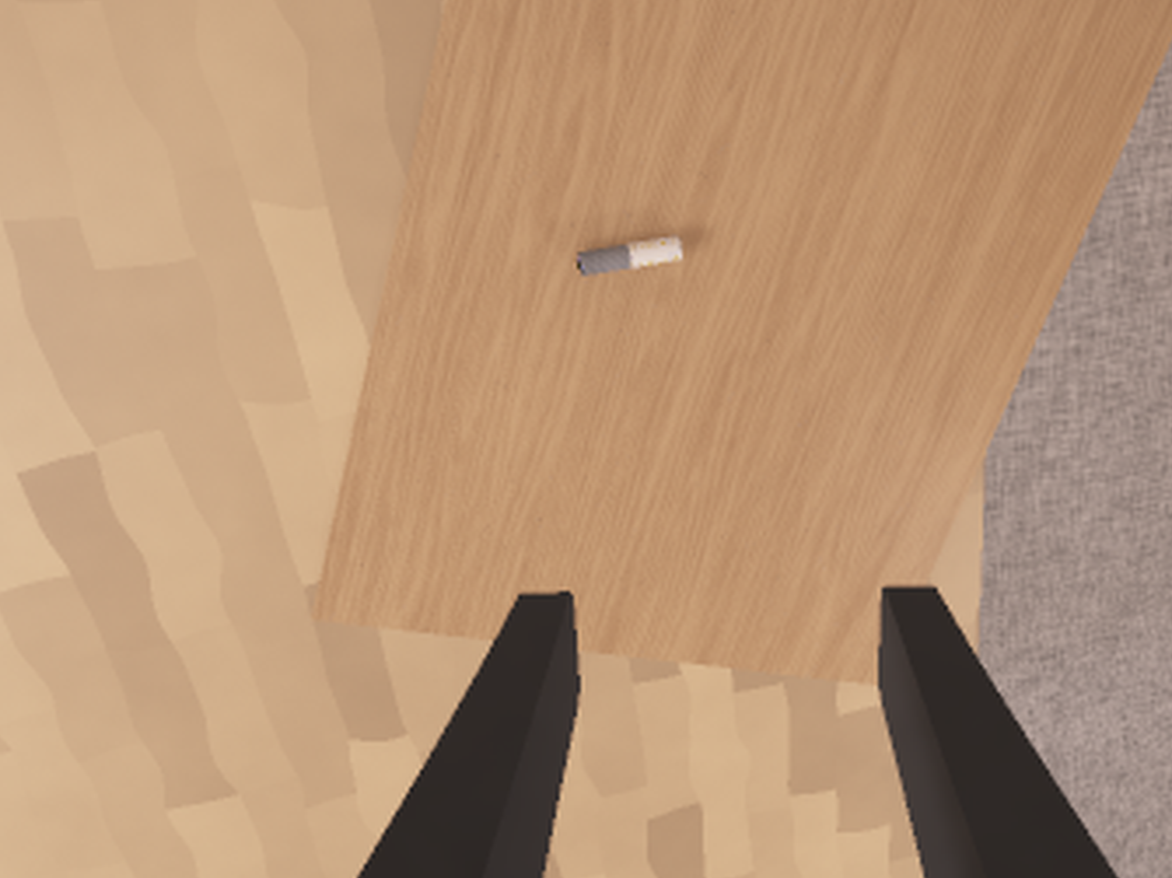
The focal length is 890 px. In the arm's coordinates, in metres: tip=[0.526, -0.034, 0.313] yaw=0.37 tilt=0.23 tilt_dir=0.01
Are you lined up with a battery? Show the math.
Battery: at (627, 257)
Where the gripper would land: (574, 199)
Offset right in the image ≈ 0.020 m
Offset up in the image ≈ -0.024 m
Image right, in the arm's axes = (cos(yaw), sin(yaw)) = (cos(0.37), sin(0.37)) = (0.932, 0.362)
Image up, in the arm's axes = (-sin(yaw), cos(yaw)) = (-0.362, 0.932)
Move = offset right × image right + offset up × image up = 0.020 × (0.932, 0.362) + (-0.024) × (-0.362, 0.932) = (0.027, -0.015) m
New position = tip + move = (0.526, -0.034) + (0.027, -0.015) = (0.553, -0.049) m
Length of the move = √(0.027² + (-0.015)²) = 0.031 m
Lined up (within 0.02 m)? 0.031 ≥ 0.02, so no
